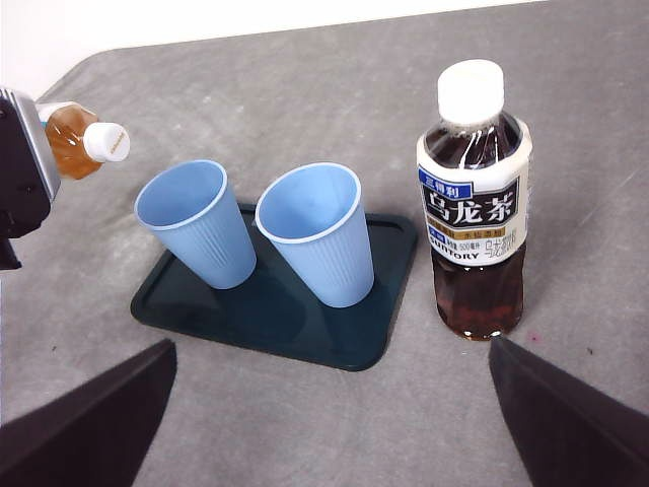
For this image, is the camera closer to pixel [391, 108] or not, when compared with pixel [271, 371]? -> No
Which one is closer to the lens, the tray at [275, 316] or pixel [121, 130], in this image? Reply in plain English. -> Comparing the tray at [275, 316] and pixel [121, 130], the smaller distance from the camera belongs to pixel [121, 130].
Compute the depth of pixel [69, 63] in camera coordinates. Roughly is fine. Reply in plain English. -> The camera sees pixel [69, 63] at a depth of 38 inches.
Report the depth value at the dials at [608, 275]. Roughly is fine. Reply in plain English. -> I don't see any dials in this image.
